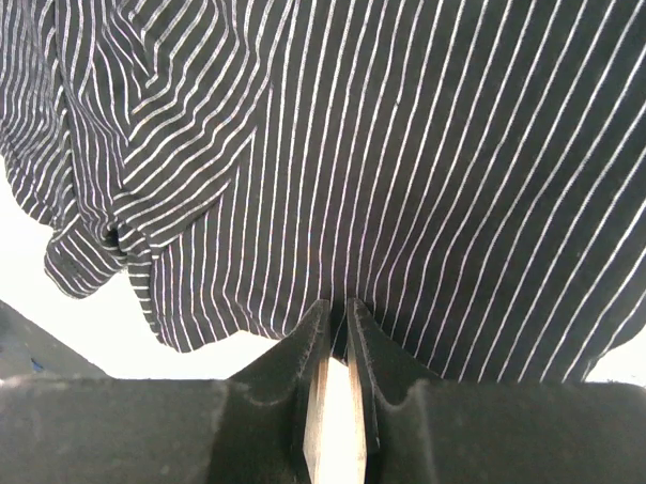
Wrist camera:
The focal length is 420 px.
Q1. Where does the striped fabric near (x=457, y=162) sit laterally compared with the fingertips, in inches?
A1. 1.3 inches right, approximately.

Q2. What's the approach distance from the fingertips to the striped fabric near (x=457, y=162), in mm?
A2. 10 millimeters forward.

